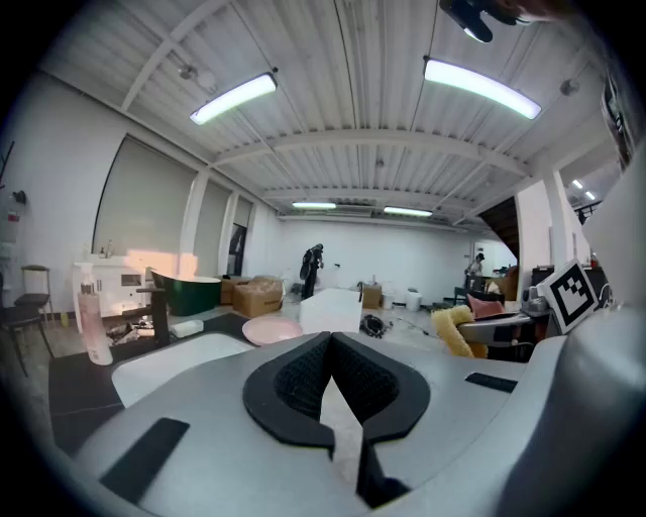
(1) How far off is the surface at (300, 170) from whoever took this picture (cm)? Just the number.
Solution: 289.7
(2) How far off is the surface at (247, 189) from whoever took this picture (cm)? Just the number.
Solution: 341.0
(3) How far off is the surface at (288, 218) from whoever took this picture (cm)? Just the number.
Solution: 509.6
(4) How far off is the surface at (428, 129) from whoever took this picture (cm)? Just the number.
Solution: 144.1
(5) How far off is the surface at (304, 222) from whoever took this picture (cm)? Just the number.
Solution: 523.5
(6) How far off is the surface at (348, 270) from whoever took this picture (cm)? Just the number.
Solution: 479.1
